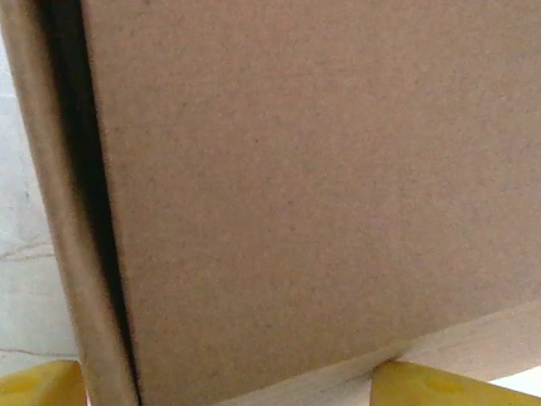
Query: Which is farther out, the point at x=457, y=62 or the point at x=37, y=237?
[A] the point at x=457, y=62 [B] the point at x=37, y=237
Result: [B]
Query: Distance of the point at x=442, y=216 from the lens?
[A] 7.2 centimetres [B] 4.8 centimetres [C] 10.9 centimetres [D] 16.5 centimetres
Result: [A]
Query: Okay, the point at x=381, y=48 versus the point at x=1, y=188: which one's closer to the camera?
[A] the point at x=381, y=48 [B] the point at x=1, y=188
Result: [A]
Query: Please verify whether the lens is less than 20 centimetres from the point at x=459, y=256.
[A] Yes [B] No
Result: [A]
